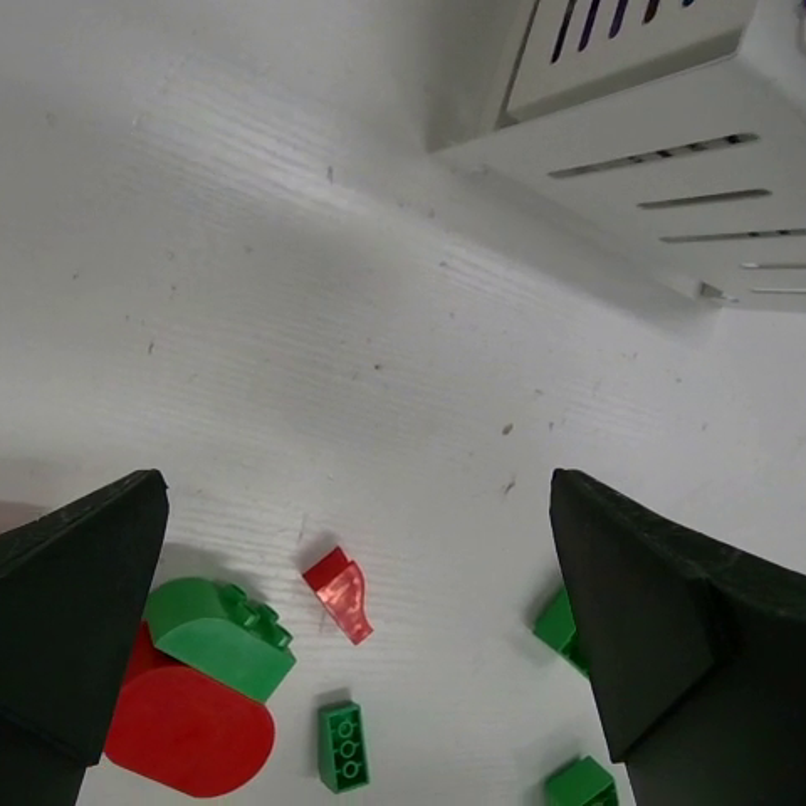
Q1. A list of the two items meant to run from left to right was accidentally written right to left. Which item heads that mistaken list, the small green lego at (343,751) or the green brick at (585,776)?
A1. the green brick

Q2. If a robot told to pick up whichever of the small green lego at (343,751) or the green brick at (585,776) is on the right grabbed the wrong one, which did it grab?
A2. the small green lego

